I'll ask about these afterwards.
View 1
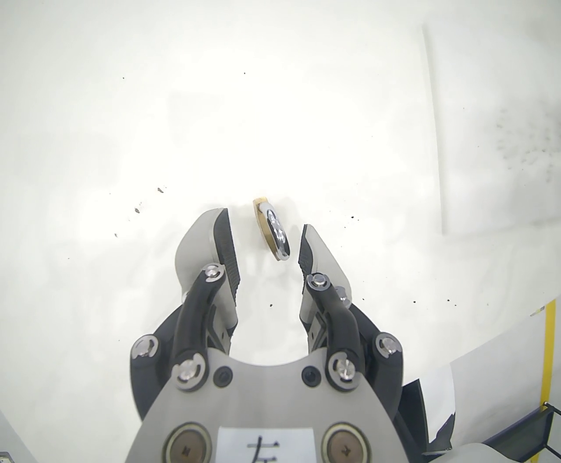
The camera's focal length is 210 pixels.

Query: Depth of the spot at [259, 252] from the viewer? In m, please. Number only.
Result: 0.175
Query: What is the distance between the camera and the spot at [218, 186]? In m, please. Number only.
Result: 0.164
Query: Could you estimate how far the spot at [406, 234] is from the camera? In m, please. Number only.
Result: 0.190
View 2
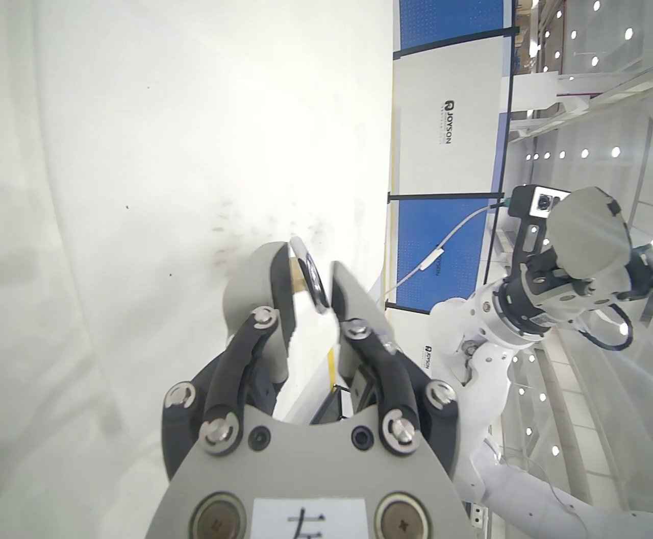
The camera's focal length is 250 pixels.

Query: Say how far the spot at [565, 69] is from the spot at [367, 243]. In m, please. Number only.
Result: 6.356
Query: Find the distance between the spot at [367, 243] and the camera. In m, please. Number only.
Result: 0.430
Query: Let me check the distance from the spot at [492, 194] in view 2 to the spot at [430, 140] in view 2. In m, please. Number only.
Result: 0.804
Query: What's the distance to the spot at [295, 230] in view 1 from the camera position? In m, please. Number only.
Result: 0.177
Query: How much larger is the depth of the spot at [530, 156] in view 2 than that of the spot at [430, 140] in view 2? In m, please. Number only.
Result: 2.436
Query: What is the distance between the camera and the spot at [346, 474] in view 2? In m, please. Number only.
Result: 0.053
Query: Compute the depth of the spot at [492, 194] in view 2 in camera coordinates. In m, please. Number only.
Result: 2.303
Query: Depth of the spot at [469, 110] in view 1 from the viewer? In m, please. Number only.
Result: 0.180
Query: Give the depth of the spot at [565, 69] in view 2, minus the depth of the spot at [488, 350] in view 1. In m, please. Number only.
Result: 2.662
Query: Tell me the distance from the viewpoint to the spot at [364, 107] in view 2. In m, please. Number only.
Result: 0.326
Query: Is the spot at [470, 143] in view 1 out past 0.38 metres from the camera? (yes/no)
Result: No
